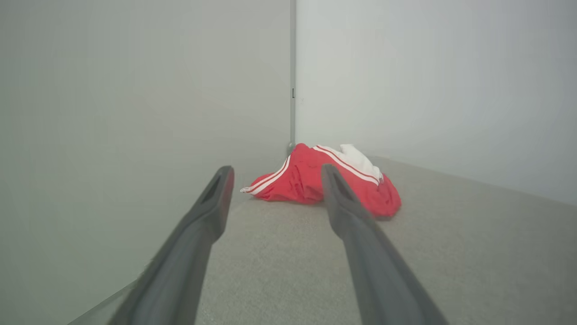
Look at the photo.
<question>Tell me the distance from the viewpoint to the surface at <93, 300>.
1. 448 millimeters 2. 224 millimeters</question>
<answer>1</answer>
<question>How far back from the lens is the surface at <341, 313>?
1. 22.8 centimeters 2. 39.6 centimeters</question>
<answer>1</answer>
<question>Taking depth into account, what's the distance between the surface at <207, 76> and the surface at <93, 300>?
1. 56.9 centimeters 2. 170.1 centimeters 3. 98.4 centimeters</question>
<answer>1</answer>
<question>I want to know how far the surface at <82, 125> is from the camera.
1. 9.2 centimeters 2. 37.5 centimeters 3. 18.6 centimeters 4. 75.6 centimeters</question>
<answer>2</answer>
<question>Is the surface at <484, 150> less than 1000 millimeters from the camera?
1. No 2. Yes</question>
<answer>2</answer>
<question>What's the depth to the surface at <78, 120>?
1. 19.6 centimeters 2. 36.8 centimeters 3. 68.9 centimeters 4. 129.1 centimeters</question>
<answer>2</answer>
